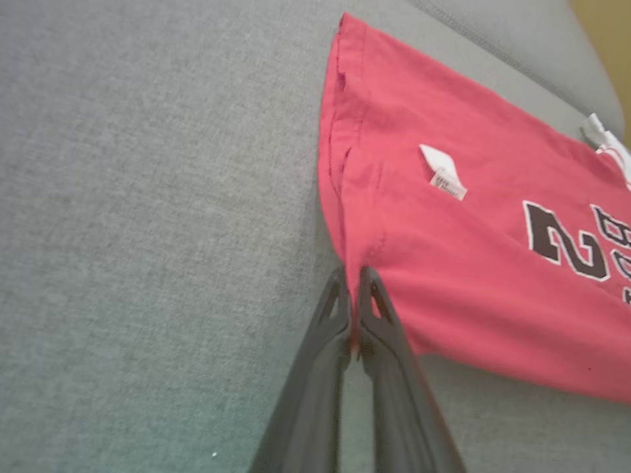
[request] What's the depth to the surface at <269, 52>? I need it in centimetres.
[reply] 19.4 cm
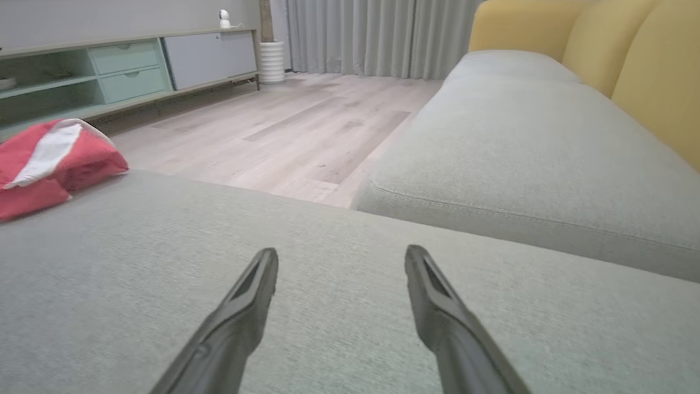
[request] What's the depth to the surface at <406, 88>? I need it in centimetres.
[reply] 299.8 cm
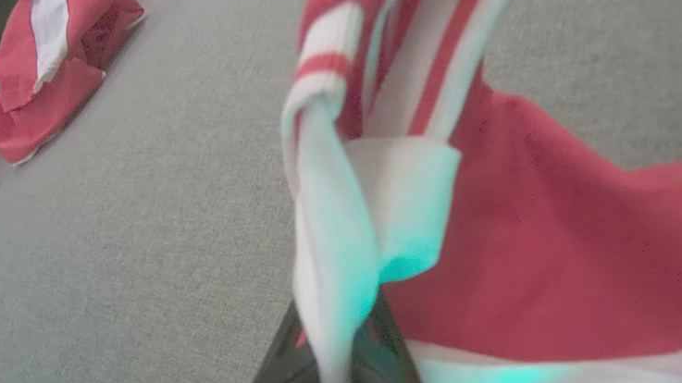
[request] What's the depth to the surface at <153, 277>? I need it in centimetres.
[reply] 23.5 cm
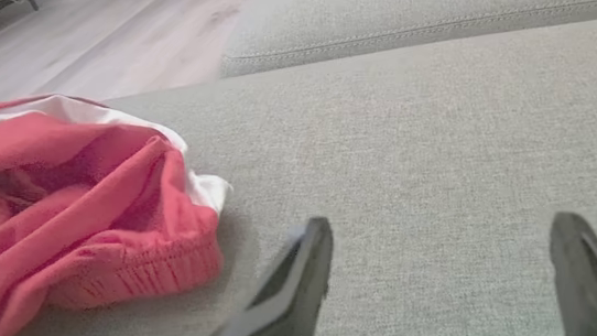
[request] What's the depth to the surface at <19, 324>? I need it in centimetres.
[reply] 20.9 cm
